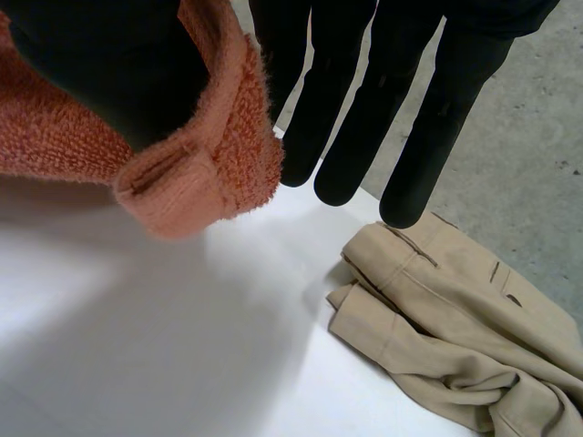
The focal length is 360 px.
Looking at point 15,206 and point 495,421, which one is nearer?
point 15,206

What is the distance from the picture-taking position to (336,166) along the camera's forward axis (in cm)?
12.8

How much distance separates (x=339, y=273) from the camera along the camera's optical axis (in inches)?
11.33

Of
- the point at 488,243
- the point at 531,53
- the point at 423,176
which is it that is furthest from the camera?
the point at 488,243

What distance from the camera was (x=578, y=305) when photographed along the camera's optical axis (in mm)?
581

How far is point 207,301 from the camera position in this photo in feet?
0.60

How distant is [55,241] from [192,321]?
0.07 meters

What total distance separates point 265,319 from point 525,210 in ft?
1.74

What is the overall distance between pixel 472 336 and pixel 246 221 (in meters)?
0.17

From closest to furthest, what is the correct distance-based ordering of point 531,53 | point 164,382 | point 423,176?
1. point 423,176
2. point 164,382
3. point 531,53

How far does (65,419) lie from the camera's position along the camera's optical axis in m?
0.11

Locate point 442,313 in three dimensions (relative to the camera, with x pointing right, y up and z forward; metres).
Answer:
(0.097, -0.062, 0.226)

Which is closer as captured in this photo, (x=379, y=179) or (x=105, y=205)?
(x=105, y=205)

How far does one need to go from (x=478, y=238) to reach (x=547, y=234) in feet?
0.33

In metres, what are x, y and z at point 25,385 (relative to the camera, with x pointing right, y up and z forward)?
(-0.082, -0.053, 0.111)

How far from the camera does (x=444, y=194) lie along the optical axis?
0.58 m

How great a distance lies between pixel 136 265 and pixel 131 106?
0.13 metres

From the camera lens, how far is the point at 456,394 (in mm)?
210

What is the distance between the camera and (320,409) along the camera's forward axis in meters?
0.17

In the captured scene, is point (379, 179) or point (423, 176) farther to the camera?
point (379, 179)

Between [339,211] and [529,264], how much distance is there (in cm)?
38.7

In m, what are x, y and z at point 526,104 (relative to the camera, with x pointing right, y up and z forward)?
(0.344, 0.161, 0.515)

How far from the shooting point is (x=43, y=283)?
0.464 feet
